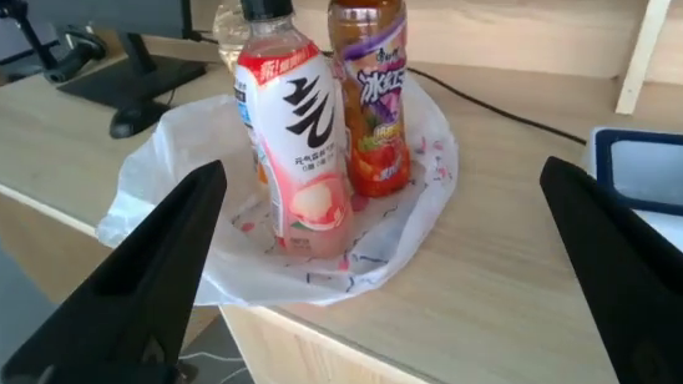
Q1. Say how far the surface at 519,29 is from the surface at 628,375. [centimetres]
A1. Approx. 56.5 centimetres

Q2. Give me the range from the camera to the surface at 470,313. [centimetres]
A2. Approx. 28.3 centimetres

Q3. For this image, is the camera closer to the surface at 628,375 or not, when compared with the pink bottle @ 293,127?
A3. Yes

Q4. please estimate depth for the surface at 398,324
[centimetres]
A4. Approx. 28.5 centimetres

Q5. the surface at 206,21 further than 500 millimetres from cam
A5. Yes

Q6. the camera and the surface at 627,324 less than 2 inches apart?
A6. No

